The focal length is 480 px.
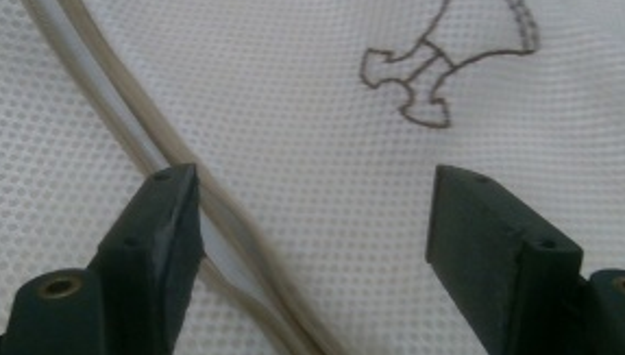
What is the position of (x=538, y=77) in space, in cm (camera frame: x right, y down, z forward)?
(9.2, -4.1, 20.1)

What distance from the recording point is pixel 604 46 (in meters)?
0.203

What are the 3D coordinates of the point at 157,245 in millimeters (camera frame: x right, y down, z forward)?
(-25, 11, 74)

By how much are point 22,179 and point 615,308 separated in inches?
6.19

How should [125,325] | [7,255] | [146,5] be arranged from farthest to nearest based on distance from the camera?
[146,5], [7,255], [125,325]

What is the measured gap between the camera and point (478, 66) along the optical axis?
198mm

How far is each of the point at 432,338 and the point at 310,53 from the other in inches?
4.59

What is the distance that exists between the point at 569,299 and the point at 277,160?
4.35 inches

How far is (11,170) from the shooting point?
0.481 feet

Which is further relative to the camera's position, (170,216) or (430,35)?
(430,35)

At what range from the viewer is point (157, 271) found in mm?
73

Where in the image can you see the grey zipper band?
(138, 142)

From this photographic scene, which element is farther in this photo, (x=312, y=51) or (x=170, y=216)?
(x=312, y=51)

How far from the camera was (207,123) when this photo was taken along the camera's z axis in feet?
0.562

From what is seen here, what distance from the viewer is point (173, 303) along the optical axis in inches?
3.13

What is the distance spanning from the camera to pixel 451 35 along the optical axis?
0.199 meters

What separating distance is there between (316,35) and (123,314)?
0.154m

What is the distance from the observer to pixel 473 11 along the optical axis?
202 mm
